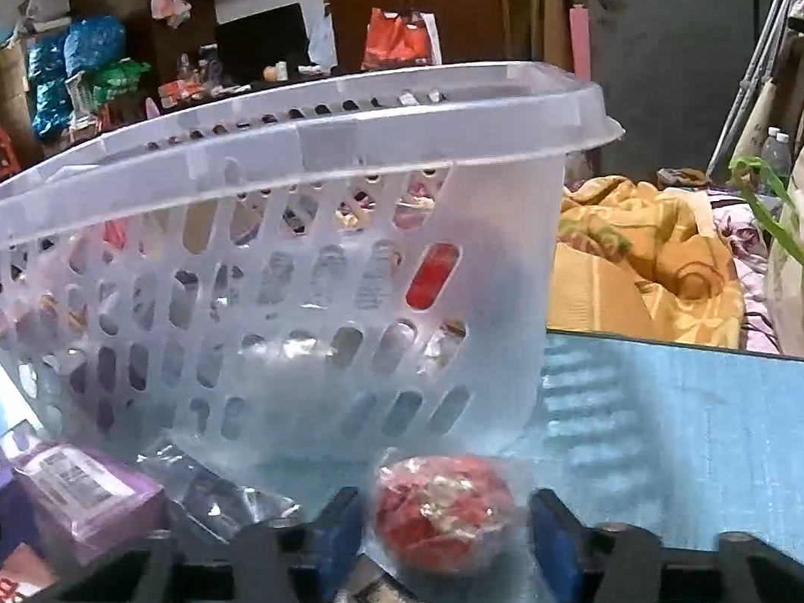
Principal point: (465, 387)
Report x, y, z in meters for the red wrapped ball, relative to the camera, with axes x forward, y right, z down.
(0.124, -0.001, 0.036)
